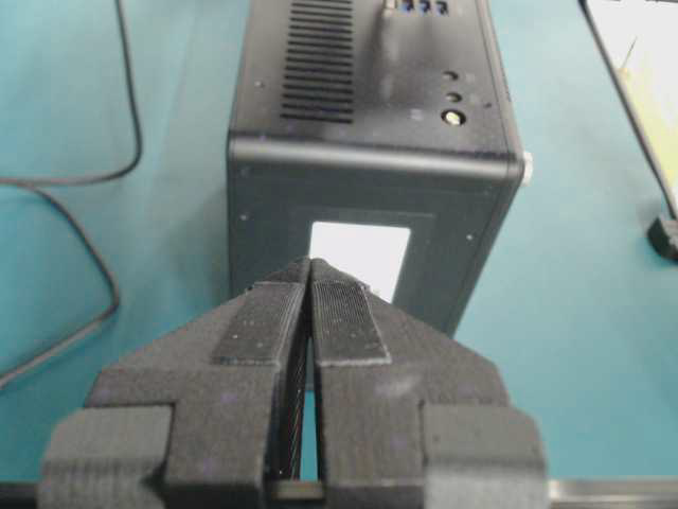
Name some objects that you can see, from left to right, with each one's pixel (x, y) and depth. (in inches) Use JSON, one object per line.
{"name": "black metal computer box", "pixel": [398, 115], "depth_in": 10.8}
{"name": "black plug", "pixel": [663, 233], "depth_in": 20.1}

